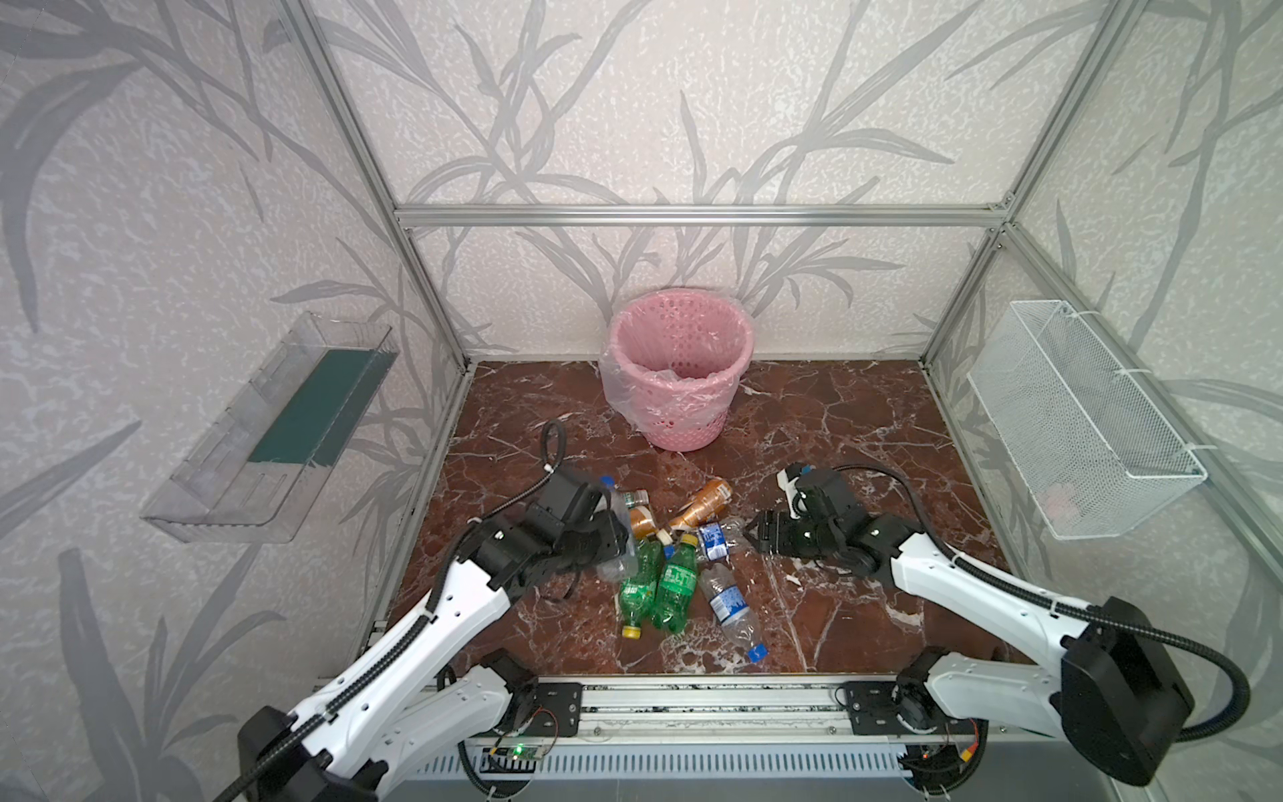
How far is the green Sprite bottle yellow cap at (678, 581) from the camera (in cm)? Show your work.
Real size ≈ 16.6 cm
Edge pixels: (669, 631), (687, 531)
Apparent size = √((687 − 669)² + (631 − 531)²) = 102 px
Focal length ≈ 490 px
Distance from the camera = focal length × real size ÷ apparent size = 490 × 16.6 ÷ 102 = 79.7 cm
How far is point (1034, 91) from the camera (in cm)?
82.7
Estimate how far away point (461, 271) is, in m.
1.085
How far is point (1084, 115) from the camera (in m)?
0.817
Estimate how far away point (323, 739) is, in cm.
38.8
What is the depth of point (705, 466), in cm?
103.6
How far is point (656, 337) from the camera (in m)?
1.037
